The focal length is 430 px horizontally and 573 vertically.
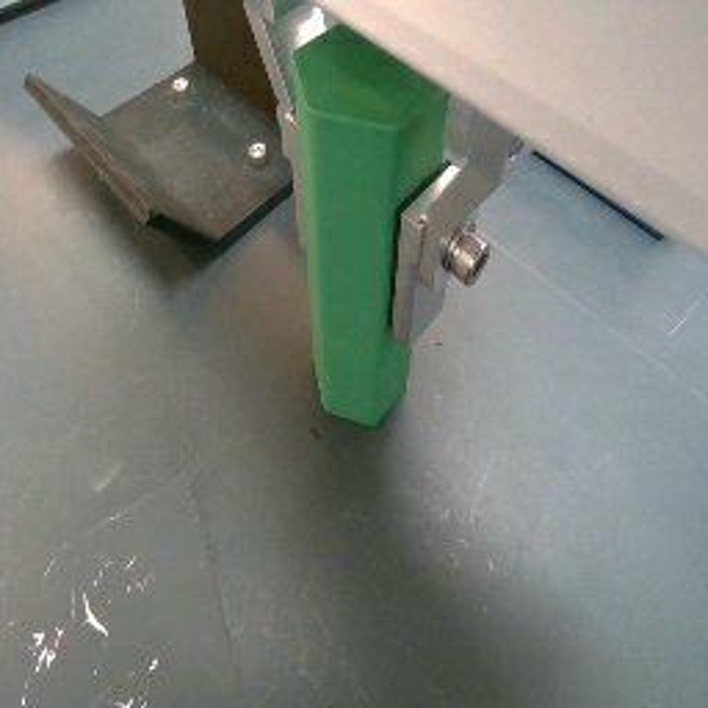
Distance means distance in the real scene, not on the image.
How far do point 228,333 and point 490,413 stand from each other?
0.12 metres

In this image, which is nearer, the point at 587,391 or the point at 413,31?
the point at 413,31

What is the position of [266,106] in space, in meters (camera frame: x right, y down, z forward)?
(-0.046, -0.108, 0.251)

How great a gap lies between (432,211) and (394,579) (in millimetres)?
92

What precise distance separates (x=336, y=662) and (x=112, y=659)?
0.233 ft

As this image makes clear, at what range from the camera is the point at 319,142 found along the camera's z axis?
0.343 feet

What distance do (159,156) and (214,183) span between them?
39 millimetres

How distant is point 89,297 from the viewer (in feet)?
0.66

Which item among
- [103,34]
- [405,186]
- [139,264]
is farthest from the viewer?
[103,34]

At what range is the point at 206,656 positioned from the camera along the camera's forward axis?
0.446 ft

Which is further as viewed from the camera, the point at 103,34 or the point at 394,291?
the point at 103,34

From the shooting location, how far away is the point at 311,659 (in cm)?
13.6

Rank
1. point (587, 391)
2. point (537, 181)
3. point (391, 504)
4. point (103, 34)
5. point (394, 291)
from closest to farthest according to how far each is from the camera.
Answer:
point (394, 291), point (391, 504), point (587, 391), point (537, 181), point (103, 34)

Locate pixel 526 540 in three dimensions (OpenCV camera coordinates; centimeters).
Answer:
(6.4, 5.0, 15.2)

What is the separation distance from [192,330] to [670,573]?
197mm

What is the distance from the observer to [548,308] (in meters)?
0.20

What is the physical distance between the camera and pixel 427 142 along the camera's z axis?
0.360 feet

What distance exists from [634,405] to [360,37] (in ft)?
0.50

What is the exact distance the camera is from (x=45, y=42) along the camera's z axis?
311 millimetres

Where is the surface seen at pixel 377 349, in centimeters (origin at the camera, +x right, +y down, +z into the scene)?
(1.1, -0.1, 14.6)

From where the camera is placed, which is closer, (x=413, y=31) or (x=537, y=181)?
(x=413, y=31)

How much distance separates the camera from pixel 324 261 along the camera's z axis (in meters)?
0.13

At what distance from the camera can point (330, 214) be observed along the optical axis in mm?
117
